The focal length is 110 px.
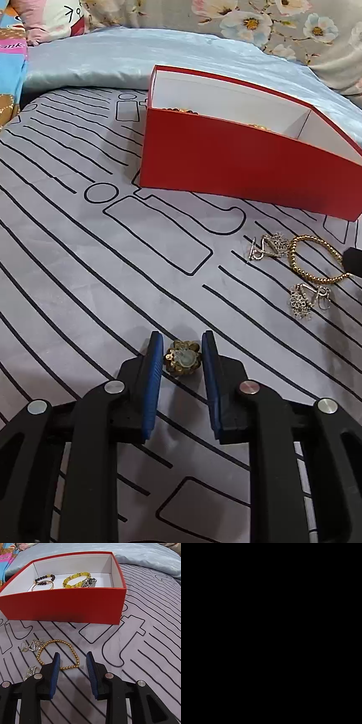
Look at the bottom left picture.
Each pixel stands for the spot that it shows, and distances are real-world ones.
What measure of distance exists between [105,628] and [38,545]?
33.55 inches

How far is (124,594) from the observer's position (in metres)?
0.12

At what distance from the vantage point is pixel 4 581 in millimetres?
321

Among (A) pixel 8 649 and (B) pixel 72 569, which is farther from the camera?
(B) pixel 72 569

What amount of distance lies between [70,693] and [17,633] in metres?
0.14

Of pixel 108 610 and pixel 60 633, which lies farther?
pixel 60 633

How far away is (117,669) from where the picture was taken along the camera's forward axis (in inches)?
5.25

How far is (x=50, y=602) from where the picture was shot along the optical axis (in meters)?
0.14

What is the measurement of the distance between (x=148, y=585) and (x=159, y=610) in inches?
3.43

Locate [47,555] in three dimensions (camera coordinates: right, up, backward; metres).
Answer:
(-0.160, 0.314, -0.325)

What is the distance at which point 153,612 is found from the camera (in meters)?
0.18

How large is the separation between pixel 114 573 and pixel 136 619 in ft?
0.36

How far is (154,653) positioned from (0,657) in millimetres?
254

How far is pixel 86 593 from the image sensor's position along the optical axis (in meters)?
0.12

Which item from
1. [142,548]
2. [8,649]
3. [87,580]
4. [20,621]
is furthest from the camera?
[142,548]

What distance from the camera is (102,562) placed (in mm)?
241

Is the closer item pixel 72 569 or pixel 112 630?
pixel 112 630

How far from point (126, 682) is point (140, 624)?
116 mm

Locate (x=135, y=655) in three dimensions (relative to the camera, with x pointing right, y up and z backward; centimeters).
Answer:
(6.4, -3.1, -14.1)

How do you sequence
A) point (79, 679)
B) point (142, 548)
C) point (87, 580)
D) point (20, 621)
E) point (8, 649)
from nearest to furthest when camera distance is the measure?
point (79, 679) → point (8, 649) → point (20, 621) → point (87, 580) → point (142, 548)

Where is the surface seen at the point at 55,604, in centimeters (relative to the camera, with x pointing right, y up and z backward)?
(-4.8, 4.1, -14.1)

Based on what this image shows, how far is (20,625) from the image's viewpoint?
0.585 ft

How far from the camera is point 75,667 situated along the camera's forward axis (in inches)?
5.39
